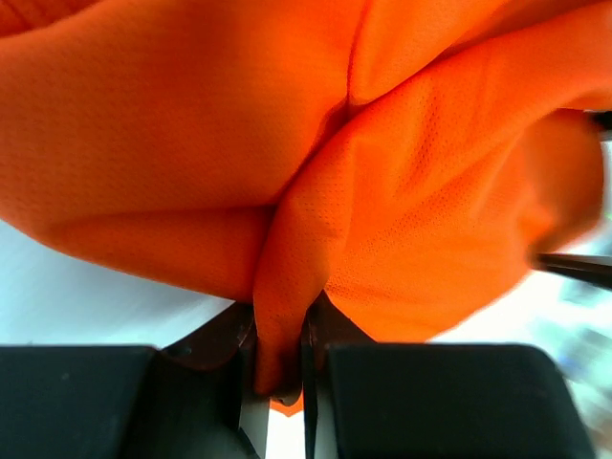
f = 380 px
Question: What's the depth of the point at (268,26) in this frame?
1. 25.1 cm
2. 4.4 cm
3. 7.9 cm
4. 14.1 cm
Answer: 3.

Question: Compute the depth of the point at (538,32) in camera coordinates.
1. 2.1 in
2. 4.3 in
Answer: 2.

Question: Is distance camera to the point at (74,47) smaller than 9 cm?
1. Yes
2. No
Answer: 1.

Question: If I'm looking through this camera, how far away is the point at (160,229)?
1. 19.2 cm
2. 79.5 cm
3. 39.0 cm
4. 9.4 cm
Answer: 4.

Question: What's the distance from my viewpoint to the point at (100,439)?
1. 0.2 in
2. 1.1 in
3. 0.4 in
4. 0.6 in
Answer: 2.

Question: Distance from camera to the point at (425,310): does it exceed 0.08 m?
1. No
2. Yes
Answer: 2.

